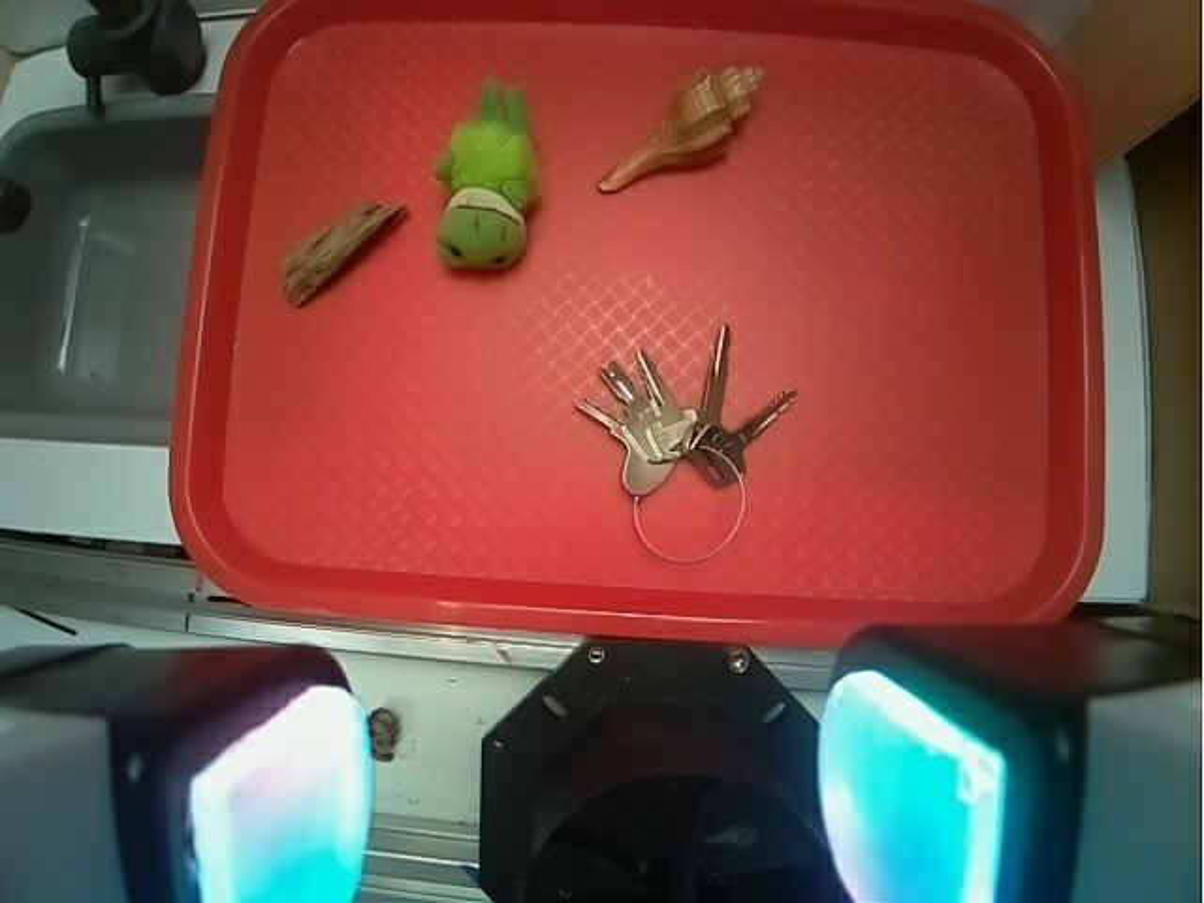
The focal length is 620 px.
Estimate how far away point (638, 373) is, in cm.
27.5
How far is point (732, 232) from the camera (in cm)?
27.8
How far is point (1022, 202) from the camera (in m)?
0.28
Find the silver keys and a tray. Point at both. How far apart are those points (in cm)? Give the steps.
Silver keys: at (674, 433), depth ≈ 26.8 cm
Tray: at (377, 433), depth ≈ 27.6 cm
Difference in the image plane ≈ 13.1 cm
Depth difference = 27.6 - 26.8 = 0.8 cm
Straight-line distance = sqrt(difference in the image plane^2 + depth difference^2) = sqrt(13.1^2 + 0.8^2) = 13.1 cm
